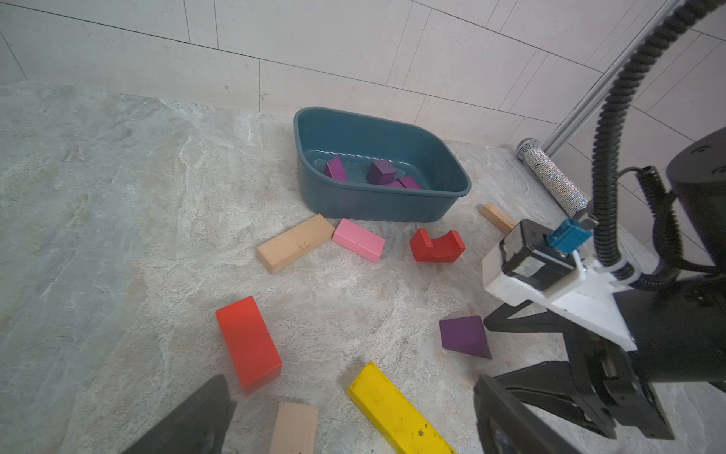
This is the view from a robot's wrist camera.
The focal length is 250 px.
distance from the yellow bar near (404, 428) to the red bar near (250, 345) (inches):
5.2
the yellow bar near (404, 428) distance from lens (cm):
19.6
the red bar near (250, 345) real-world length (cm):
6.5
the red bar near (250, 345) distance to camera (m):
0.196
